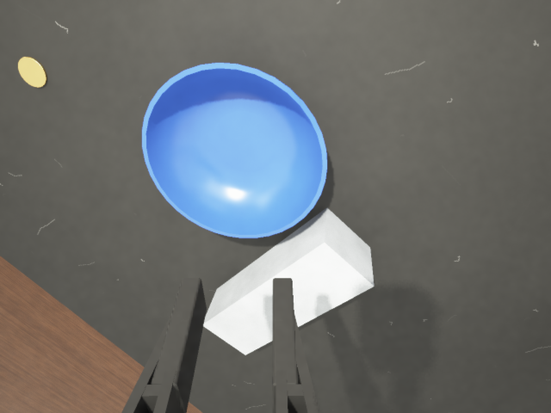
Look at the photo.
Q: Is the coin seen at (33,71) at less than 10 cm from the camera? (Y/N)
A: N
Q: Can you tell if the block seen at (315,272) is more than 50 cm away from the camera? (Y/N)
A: N
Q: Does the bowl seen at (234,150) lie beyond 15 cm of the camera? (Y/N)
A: Y
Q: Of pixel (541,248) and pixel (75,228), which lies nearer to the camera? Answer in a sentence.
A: Pixel (541,248) is closer to the camera.
